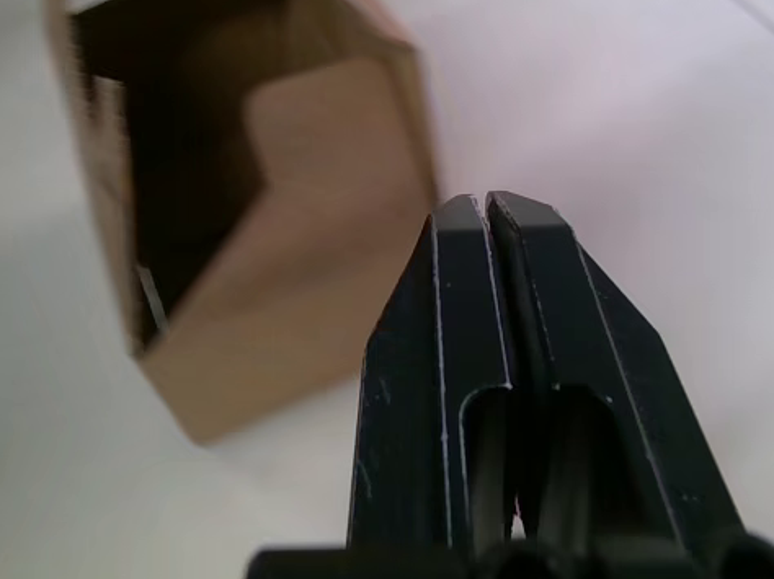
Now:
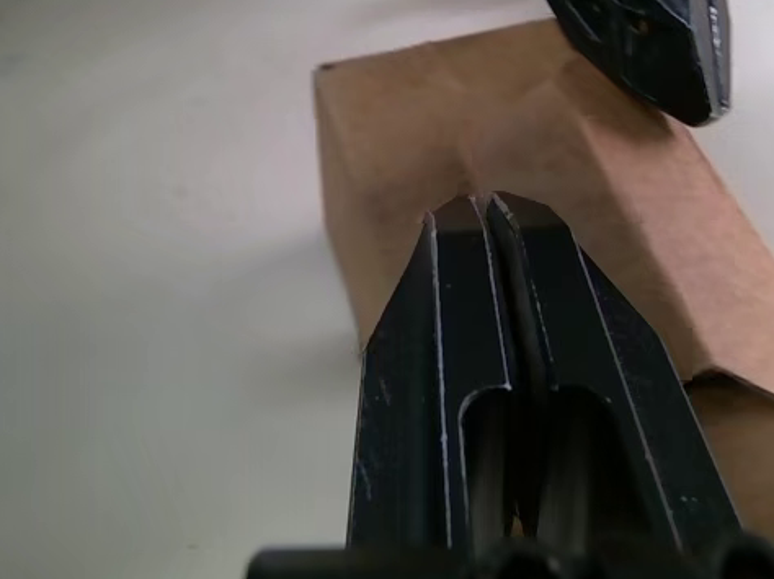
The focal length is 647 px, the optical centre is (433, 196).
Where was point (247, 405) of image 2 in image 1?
[17, 353]
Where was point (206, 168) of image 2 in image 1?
out of view
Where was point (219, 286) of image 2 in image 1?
out of view
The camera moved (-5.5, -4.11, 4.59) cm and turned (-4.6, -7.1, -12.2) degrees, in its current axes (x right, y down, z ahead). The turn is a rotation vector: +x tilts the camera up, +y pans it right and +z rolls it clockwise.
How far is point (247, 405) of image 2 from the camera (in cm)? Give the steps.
Same point in image 1: (17, 353)
Lens distortion: small
Corrected for the turn = (17, 353) rotated by (4.6, 7.1, 12.2) degrees = (110, 215)
Shift in y = 215 - 405 = -190 px
Pixels from centre = 215 - 196 = 19 px
Depth = (focal length * move down - pixels from centre * move ahead) / shift = (647 * (-4.11) - 19 * 4.59) / (-190) = (-2659.17 - 87.21) / (-190) = -2746.38 / (-190) = 14.5 cm
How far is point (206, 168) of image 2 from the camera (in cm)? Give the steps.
Same point in image 1: out of view, so can't triangulate
Depth by eye: about 17.4 cm
